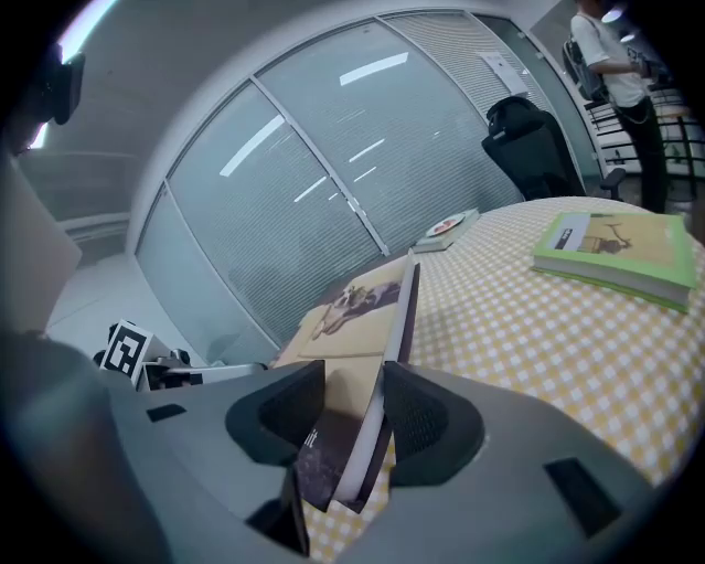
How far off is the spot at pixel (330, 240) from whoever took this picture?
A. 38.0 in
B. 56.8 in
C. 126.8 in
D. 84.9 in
A

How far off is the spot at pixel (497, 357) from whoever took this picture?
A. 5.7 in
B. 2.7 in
A

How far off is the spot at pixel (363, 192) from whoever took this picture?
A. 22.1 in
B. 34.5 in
B

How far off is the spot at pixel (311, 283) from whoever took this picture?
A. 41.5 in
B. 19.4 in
A

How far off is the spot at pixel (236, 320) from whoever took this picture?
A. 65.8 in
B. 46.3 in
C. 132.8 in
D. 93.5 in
B

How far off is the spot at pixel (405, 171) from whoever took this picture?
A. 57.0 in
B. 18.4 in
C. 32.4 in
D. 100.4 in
C

